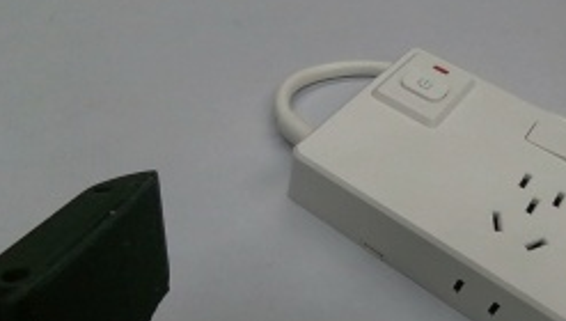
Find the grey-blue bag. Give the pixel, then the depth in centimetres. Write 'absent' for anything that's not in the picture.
absent
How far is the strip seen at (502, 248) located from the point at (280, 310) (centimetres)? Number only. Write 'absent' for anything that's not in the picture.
7.3
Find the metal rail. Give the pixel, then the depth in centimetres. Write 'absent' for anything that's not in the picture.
absent
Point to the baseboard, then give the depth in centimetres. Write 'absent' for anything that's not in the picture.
absent
